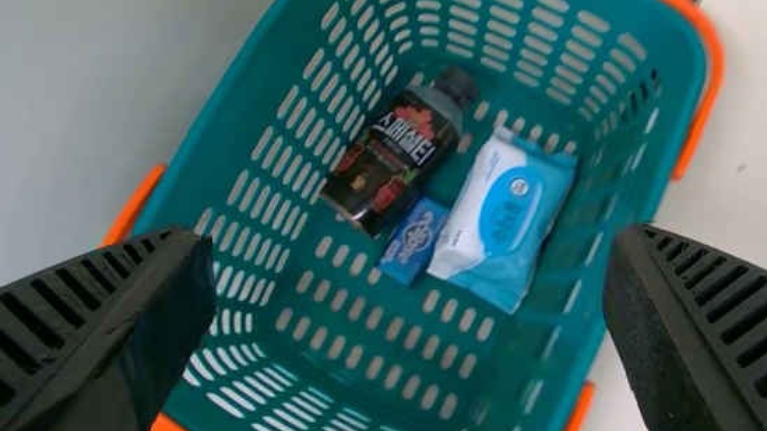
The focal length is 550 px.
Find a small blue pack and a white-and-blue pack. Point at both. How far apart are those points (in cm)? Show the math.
Small blue pack: pixel (405, 259), depth ≈ 47.3 cm
White-and-blue pack: pixel (517, 185), depth ≈ 46.4 cm
Offset across the image ≈ 11.5 cm
Depth offset = 47.3 − 46.4 = 0.9 cm
Total distance = √(offset across the image² + depth offset²) = √(11.5² + 0.9²) = 11.5 cm
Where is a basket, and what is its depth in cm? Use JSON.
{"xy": [361, 403], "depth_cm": 45.8}
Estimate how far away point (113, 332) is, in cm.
8.1
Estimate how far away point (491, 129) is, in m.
0.529
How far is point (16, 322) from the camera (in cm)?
8.0
